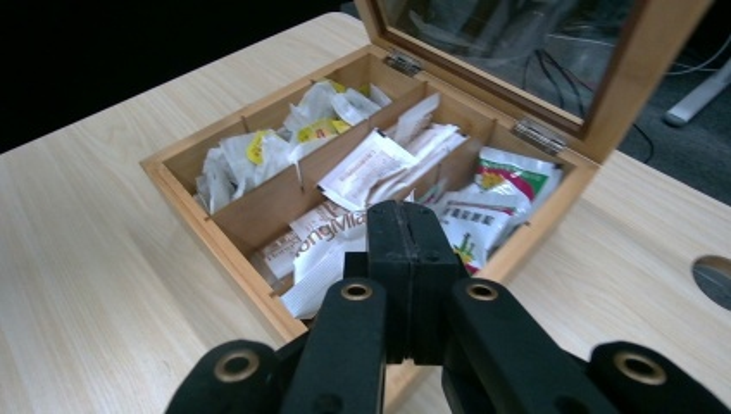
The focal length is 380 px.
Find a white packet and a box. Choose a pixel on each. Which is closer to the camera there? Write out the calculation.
White packet: at (380, 159), depth ≈ 28.8 cm
Box: at (569, 135), depth ≈ 25.9 cm
Comparison: 25.9 < 28.8
Closer to the camera: box
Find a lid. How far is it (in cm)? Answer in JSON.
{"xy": [564, 61], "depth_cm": 21.9}
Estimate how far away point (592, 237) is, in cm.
31.1
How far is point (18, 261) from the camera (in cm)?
30.1
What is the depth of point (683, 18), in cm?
15.5
